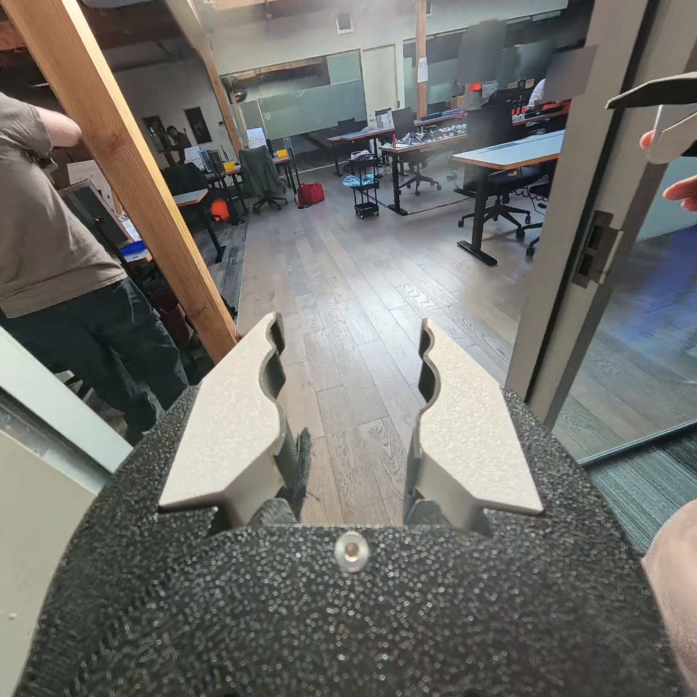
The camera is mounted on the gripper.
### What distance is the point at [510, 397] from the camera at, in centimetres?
approximately 9 cm

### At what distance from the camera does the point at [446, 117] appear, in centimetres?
approximately 436 cm

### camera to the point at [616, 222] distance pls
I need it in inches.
approximately 17 in

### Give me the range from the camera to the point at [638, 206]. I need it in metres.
approximately 0.42 m

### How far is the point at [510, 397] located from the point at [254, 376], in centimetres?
approximately 8 cm

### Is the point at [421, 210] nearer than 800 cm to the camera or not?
yes

